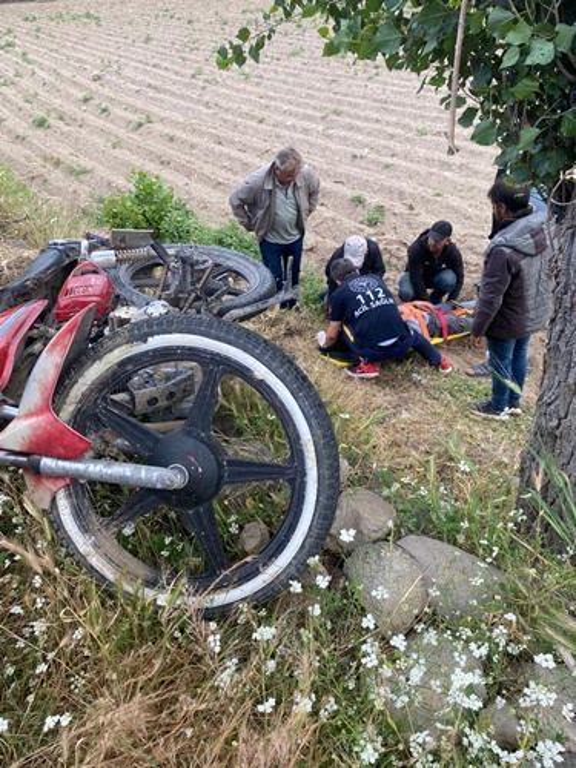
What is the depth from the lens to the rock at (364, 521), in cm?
258.6
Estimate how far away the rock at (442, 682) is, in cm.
203.1
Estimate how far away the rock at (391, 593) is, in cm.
234.2
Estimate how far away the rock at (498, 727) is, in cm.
201.5
